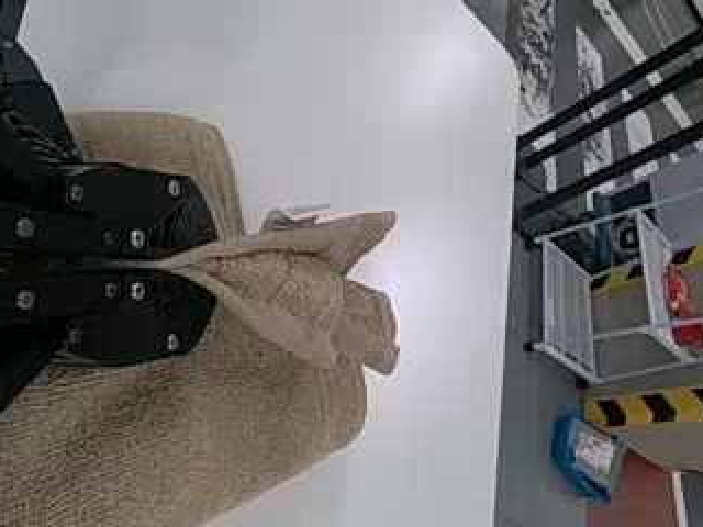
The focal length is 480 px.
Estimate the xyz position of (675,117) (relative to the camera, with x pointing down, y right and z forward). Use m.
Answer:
(-1.583, 3.507, 4.905)

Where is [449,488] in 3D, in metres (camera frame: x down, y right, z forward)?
(0.168, 0.073, 0.350)

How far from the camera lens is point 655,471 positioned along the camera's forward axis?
2311 mm

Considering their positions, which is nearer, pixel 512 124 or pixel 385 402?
pixel 385 402

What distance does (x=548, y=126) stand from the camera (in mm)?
1939

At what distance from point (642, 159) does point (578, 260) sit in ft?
2.320

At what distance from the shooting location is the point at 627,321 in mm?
2053

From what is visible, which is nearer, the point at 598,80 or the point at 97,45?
the point at 97,45

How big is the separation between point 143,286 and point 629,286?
7.794ft

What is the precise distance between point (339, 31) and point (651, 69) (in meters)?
1.743

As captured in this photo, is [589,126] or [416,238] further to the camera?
[589,126]

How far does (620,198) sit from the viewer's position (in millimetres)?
2423

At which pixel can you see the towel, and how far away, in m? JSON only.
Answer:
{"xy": [161, 438], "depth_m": 0.230}

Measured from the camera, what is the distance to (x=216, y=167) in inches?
11.59

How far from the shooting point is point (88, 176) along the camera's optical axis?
15.2 cm

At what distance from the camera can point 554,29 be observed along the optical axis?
3.315m

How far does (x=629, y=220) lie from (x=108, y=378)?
2.587 meters

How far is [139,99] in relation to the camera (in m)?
0.302
